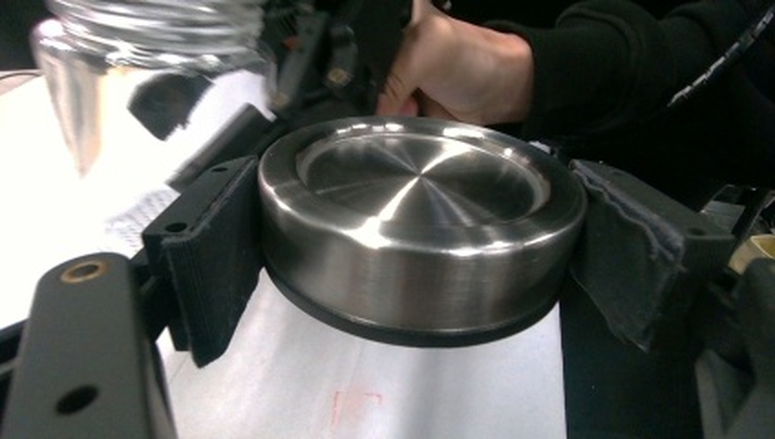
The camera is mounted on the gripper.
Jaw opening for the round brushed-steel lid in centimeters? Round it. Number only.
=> 7
